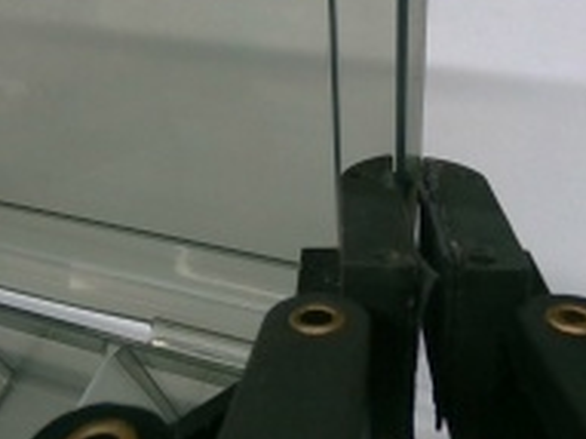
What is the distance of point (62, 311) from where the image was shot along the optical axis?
0.129m

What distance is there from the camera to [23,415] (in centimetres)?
16.6

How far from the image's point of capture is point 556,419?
0.199 ft

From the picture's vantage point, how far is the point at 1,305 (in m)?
0.139

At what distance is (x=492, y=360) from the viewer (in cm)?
7.8

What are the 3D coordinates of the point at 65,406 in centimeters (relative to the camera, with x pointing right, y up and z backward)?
(-5.3, -4.4, -16.6)

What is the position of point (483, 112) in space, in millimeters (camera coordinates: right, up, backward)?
(59, 33, -201)

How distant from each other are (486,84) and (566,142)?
34 millimetres

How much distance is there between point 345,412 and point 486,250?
30 mm

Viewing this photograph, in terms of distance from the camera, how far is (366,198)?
9.5cm

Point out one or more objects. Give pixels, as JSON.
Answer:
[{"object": "lid", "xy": [84, 84]}]

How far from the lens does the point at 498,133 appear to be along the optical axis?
0.194 m

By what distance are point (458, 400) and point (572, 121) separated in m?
0.139

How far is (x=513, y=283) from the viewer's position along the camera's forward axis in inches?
2.94

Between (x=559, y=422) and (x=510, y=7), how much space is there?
0.656ft
